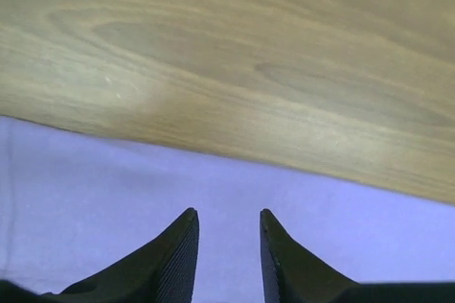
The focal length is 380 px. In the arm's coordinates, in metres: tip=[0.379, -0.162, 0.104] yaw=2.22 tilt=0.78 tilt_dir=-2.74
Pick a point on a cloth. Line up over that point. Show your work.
Cloth: pixel (60, 203)
Going straight down, the gripper lands at: (200, 183)
Error right in the picture ≈ -0.082 m
Error up in the picture ≈ -0.008 m
Picture right, in the arm's axes = (cos(yaw), sin(yaw)) = (cos(2.22), sin(2.22)) = (-0.605, 0.797)
Picture up, in the arm's axes = (-sin(yaw), cos(yaw)) = (-0.797, -0.605)
Move = error right · picture right + error up · picture up = -0.082 · (-0.605, 0.797) + (-0.008) · (-0.797, -0.605) = (0.056, -0.061) m
New position = tip + move = (0.379, -0.162) + (0.056, -0.061) = (0.435, -0.223) m
Distance to move = √(0.056² + (-0.061)²) = 0.083 m
Lined up before moving (within 0.02 m)? 0.083 ≥ 0.02, so no
